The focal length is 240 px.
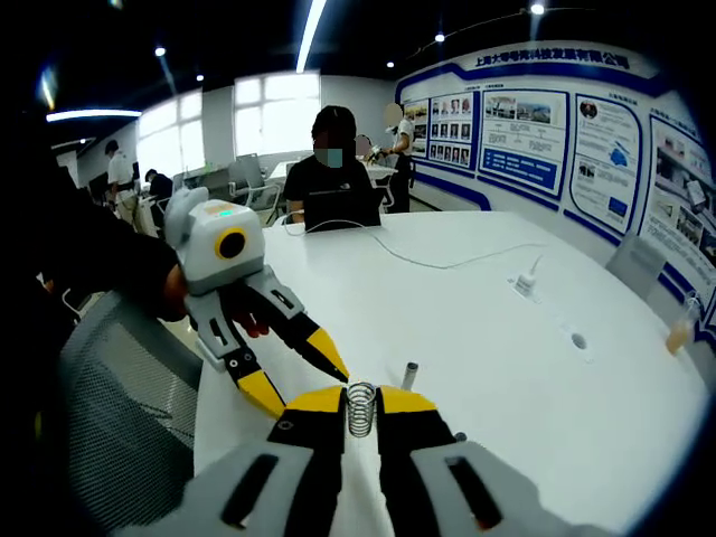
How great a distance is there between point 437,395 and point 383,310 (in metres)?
0.168

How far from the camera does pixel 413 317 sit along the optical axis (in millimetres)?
359

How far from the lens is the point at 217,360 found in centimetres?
13.3

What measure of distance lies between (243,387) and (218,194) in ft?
15.085

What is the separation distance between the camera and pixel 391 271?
18.79 inches

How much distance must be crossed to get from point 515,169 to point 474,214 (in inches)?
70.06

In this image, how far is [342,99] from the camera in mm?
3644

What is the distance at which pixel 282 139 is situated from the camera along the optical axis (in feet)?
12.198

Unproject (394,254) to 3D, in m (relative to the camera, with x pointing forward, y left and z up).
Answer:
(0.542, -0.074, 0.050)

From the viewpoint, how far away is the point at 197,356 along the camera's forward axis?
264mm

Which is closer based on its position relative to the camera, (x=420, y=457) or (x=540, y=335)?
(x=420, y=457)

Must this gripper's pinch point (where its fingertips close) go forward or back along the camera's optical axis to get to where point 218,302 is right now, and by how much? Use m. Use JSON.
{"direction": "forward", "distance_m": 0.036}

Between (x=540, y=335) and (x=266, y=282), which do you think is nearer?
(x=266, y=282)

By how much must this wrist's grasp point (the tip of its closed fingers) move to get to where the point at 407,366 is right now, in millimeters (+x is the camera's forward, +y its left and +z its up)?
(88, -40, -26)

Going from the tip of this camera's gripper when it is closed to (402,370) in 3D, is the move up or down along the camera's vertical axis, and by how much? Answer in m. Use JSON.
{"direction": "down", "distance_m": 0.056}

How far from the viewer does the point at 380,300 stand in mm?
396

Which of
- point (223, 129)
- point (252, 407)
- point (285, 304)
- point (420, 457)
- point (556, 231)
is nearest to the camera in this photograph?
point (420, 457)

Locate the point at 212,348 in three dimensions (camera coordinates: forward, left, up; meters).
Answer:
(0.134, 0.105, -0.050)

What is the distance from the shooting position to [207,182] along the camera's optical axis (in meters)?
3.404

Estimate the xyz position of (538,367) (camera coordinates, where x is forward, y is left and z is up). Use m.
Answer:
(0.252, -0.256, -0.133)

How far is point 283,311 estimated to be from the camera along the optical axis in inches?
7.20

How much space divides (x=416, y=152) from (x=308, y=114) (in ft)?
7.133

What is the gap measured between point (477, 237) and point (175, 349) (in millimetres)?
762

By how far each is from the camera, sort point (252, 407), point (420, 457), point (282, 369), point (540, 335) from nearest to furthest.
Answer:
point (420, 457) < point (252, 407) < point (282, 369) < point (540, 335)

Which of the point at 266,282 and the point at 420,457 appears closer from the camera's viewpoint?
the point at 420,457

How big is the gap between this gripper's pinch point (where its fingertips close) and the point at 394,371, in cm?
16.0

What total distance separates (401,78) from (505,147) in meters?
3.074
